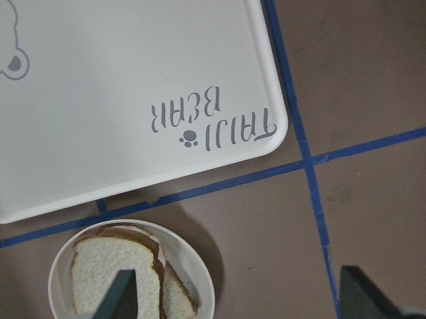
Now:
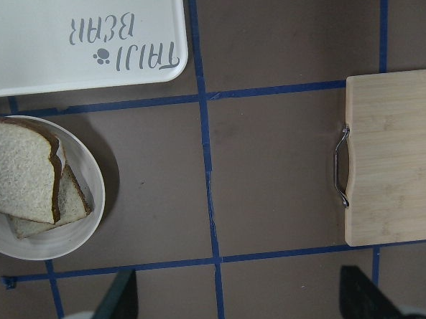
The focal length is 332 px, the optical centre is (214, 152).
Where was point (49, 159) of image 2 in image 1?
[152, 267]
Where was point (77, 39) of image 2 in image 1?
[160, 125]
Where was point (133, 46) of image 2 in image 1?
[222, 121]
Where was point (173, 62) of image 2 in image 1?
[269, 130]
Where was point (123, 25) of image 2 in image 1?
[208, 101]
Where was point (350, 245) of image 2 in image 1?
out of view
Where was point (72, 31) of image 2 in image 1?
[153, 118]
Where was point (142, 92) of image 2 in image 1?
[238, 169]
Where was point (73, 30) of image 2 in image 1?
[154, 117]
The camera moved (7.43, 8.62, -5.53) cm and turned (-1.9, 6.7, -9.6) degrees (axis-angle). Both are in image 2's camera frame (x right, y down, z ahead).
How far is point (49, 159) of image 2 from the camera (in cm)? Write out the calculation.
Match in image 1: (152, 267)
Lens distortion: small
Corrected for the turn = (152, 267) rotated by (1.9, -6.7, 9.6) degrees = (94, 243)
Parallax in y = 243 - 159 = 84 px
Pixels from centre = 243 - 152 = 91 px
Depth = (focal length * move down - pixels from centre * move ahead) / parallax = (332 * 8.62 - 91 * (-5.53)) / 84 = (2861.84 - (-503.23)) / 84 = 3365.07 / 84 = 40.1 cm
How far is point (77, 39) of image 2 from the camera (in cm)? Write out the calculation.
Match in image 1: (160, 125)
Lens distortion: small
Corrected for the turn = (160, 125) rotated by (1.9, -6.7, 9.6) degrees = (126, 101)
Parallax in y = 101 - 39 = 62 px
Pixels from centre = 101 - 152 = -51 px
Depth = (focal length * move down - pixels from centre * move ahead) / parallax = (332 * 8.62 - (-51) * (-5.53)) / 62 = (2861.84 - 282.03) / 62 = 2579.81 / 62 = 41.6 cm
